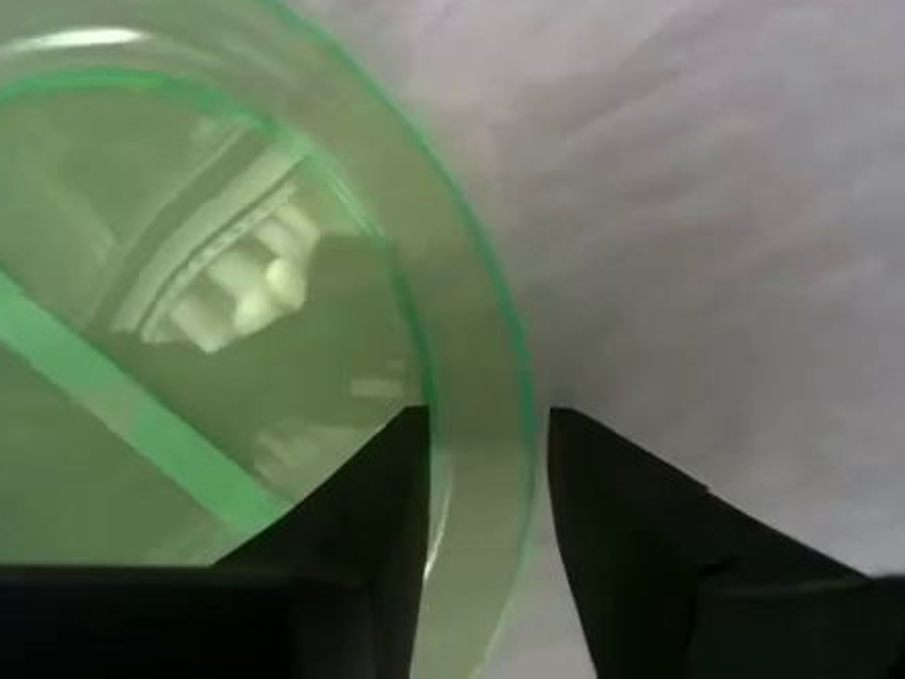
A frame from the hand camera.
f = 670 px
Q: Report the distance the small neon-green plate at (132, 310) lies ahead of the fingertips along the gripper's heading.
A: 2.4 cm
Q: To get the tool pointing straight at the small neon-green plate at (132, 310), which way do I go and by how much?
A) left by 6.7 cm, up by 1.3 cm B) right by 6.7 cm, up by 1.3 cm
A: A
